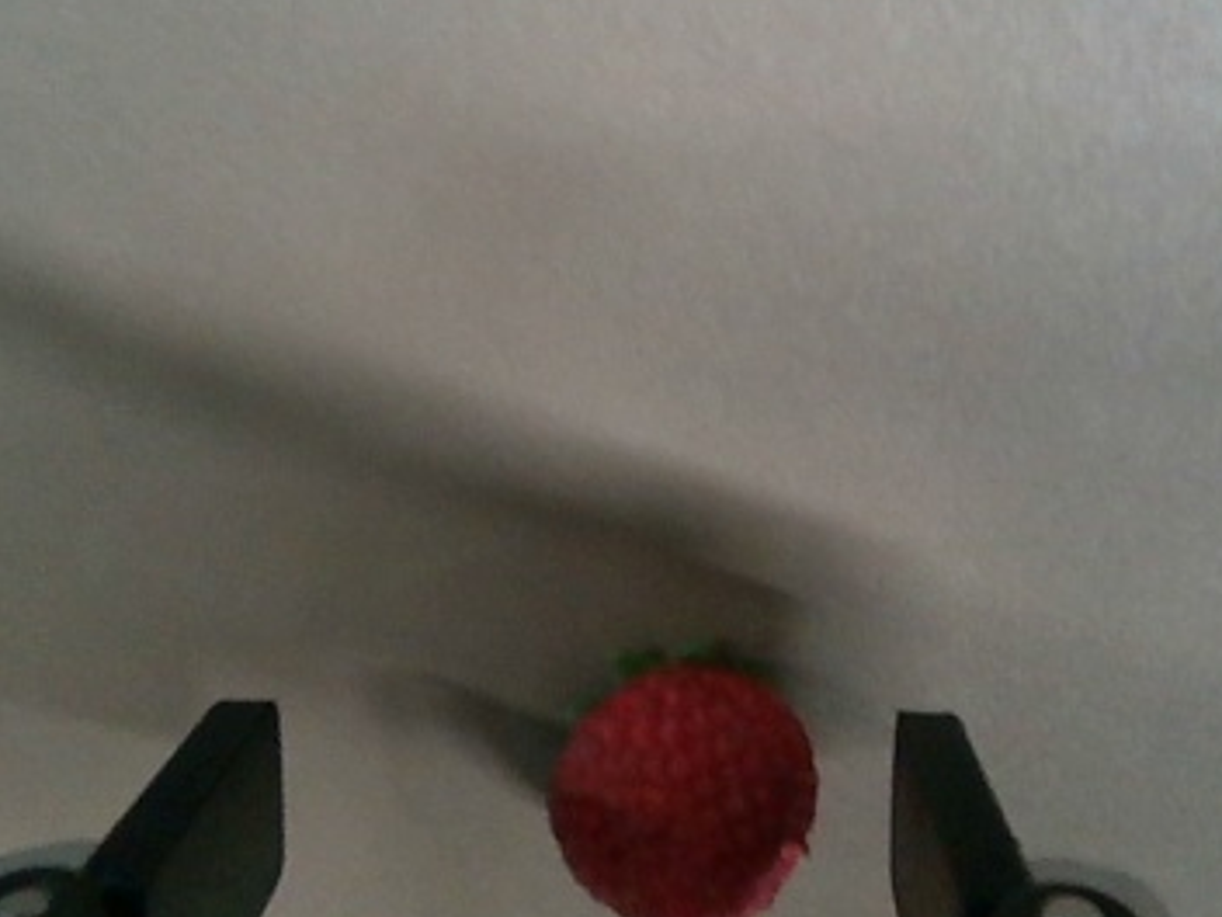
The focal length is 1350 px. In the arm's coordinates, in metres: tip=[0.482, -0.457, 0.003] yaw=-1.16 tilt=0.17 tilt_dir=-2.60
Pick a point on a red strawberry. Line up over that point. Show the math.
Red strawberry: at (685, 776)
Going straight down, the gripper lands at: (586, 812)
Offset right in the image ~ 0.011 m
Offset up in the image ~ 0.014 m
Image right, in the arm's axes = (cos(yaw), sin(yaw)) = (cos(-1.16), sin(-1.16)) = (0.399, -0.917)
Image up, in the arm's axes = (-sin(yaw), cos(yaw)) = (0.917, 0.399)
Move = offset right * image right + offset up * image up = 0.011 * (0.399, -0.917) + 0.014 * (0.917, 0.399) = (0.017, -0.005) m
New position = tip + move = (0.482, -0.457) + (0.017, -0.005) = (0.499, -0.462) m
Distance to move = sqrt(0.017**2 + (-0.005)**2) = 0.018 m
Lined up before the move (within 0.02 m)? 0.018 < 0.02, so yes
